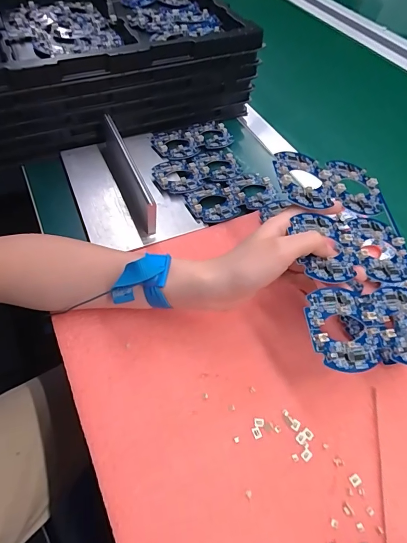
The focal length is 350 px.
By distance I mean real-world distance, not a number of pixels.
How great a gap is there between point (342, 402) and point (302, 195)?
0.608 feet

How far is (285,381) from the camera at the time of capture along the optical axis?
1.096 feet

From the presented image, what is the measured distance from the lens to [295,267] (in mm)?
343

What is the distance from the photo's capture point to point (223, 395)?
0.320 metres

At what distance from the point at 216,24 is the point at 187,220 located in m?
0.339

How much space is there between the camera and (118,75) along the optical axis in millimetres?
421

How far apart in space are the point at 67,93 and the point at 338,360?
0.419 m

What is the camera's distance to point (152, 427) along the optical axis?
0.300 meters

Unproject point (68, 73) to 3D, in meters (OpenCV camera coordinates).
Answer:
(-0.165, -0.243, 0.392)

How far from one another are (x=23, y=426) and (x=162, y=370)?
0.954 feet

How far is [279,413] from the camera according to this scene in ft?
1.045

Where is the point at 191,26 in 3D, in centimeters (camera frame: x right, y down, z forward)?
(-1.9, -37.8, 50.1)

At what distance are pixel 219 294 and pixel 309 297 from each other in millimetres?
74

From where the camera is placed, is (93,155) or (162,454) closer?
(162,454)

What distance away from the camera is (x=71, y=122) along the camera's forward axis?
1.444 feet

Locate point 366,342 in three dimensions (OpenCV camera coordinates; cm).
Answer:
(13.0, 5.5, 30.4)

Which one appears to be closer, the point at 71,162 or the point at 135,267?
the point at 135,267

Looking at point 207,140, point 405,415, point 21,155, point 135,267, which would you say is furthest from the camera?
point 207,140

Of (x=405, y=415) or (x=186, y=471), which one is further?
(x=405, y=415)

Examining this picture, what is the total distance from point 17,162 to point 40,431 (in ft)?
1.231

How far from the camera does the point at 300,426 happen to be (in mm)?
315

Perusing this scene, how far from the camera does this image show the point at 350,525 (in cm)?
28.5

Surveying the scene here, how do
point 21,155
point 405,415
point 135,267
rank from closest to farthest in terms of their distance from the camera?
point 135,267 → point 405,415 → point 21,155
